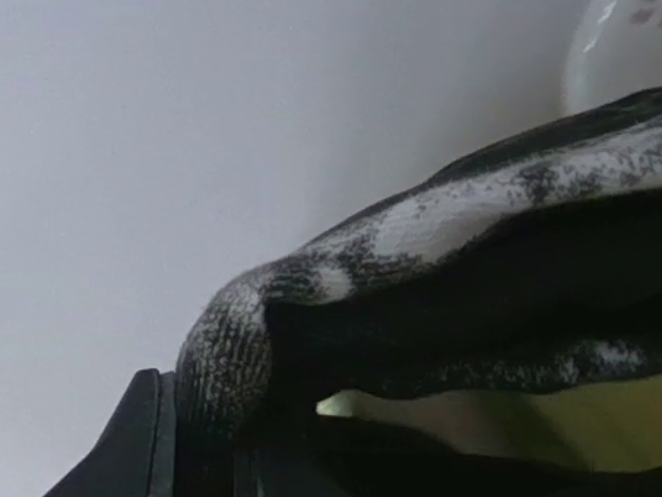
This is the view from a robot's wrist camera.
In three-dimensional space, how far apart are the point at (222,391) and the point at (399,376)?
27 millimetres or so.
In three-dimensional space, how far apart are the point at (162,47) and the point at (580,0)?
184 millimetres or so.
In three-dimensional space, how far apart are the point at (519,75) and the point at (234,122)?
135 millimetres or so.
Does the point at (75,154) lie farther from the camera than the point at (399,376)? Return a boolean.
true
